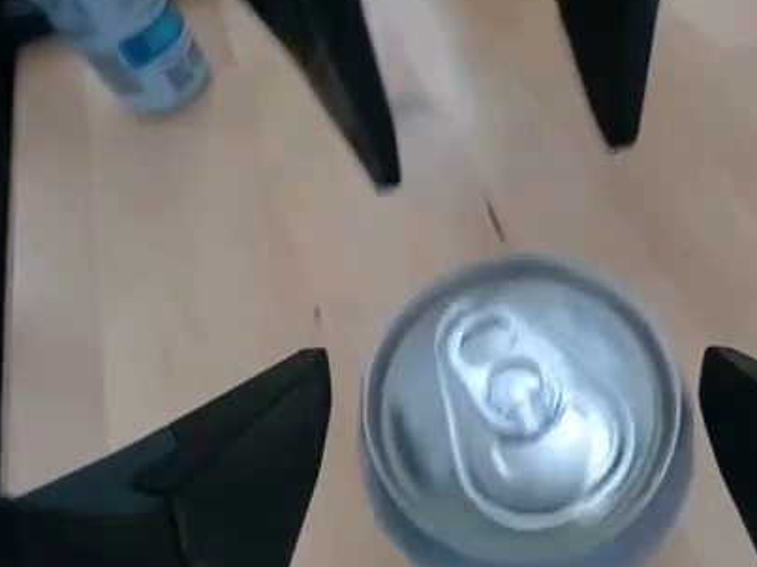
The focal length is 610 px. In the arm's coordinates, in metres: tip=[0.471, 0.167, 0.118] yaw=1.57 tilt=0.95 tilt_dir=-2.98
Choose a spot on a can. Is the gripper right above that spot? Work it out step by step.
Can: pixel (528, 419)
Going straight down, the gripper lands at: (519, 379)
Error right in the picture ≈ 0.001 m
Error up in the picture ≈ -0.009 m
Picture right, in the arm's axes = (cos(yaw), sin(yaw)) = (cos(1.57), sin(1.57)) = (0.001, 1.000)
Picture up, in the arm's axes = (-sin(yaw), cos(yaw)) = (-1.000, 0.001)
Move = error right × picture right + error up × picture up = 0.001 × (0.001, 1.000) + (-0.009) × (-1.000, 0.001) = (0.009, 0.001) m
New position = tip + move = (0.471, 0.167) + (0.009, 0.001) = (0.480, 0.168) m
Length of the move = √(0.009² + 0.001²) = 0.009 m
Lined up (within 0.02 m)? 0.009 < 0.02, so yes
